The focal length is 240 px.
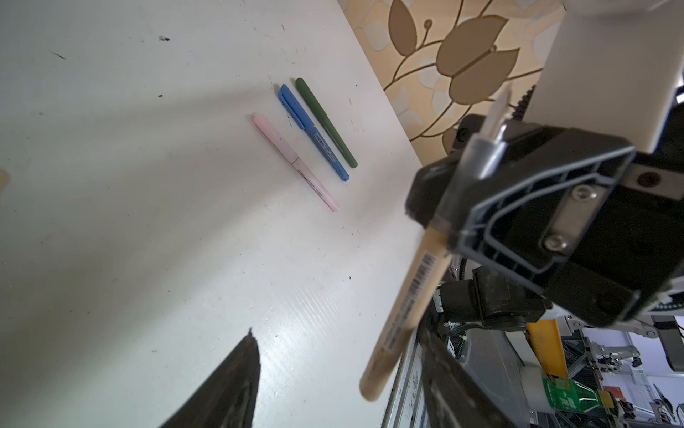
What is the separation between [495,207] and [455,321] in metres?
0.393

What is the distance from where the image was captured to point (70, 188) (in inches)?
5.71

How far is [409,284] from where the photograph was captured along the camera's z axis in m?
0.083

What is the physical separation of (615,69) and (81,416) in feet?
0.967

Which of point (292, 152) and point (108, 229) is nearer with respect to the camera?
point (108, 229)

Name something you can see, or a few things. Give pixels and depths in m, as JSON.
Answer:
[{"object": "tan pen", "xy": [407, 296], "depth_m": 0.084}]

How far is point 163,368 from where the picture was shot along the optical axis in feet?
0.496

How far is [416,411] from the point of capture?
0.308 metres

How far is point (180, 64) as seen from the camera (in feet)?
0.717

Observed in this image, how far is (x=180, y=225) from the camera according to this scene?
0.181 m

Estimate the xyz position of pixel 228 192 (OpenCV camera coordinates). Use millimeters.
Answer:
(-103, -18, 216)

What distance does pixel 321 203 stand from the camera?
29.7 cm

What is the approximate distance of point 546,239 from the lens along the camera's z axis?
4.06 inches

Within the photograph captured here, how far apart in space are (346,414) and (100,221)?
0.254 metres

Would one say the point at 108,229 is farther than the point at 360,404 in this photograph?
No

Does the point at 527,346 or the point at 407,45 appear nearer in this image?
the point at 407,45

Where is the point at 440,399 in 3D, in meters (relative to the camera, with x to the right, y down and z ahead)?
(0.032, 0.056, 0.077)

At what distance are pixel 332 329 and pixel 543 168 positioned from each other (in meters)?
0.231
